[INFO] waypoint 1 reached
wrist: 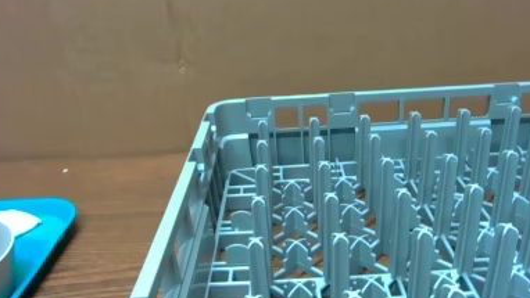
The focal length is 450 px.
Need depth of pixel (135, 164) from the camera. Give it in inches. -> 24.8 in
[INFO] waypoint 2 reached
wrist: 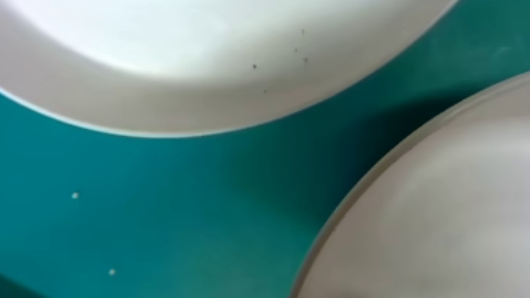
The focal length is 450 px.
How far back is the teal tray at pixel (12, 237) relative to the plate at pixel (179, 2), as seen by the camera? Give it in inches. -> 0.9 in
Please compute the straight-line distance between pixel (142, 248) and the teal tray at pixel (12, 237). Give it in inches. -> 1.9 in
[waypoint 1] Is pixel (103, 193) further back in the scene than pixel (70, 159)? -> no
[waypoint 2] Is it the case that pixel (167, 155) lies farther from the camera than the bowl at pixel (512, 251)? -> yes
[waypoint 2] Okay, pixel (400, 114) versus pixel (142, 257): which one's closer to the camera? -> pixel (400, 114)
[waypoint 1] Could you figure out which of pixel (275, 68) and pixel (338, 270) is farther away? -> pixel (275, 68)
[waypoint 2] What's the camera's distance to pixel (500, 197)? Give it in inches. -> 4.4 in
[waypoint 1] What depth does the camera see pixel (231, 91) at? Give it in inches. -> 24.0 in
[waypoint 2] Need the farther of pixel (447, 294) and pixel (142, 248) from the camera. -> pixel (142, 248)
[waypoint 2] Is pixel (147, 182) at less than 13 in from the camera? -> yes
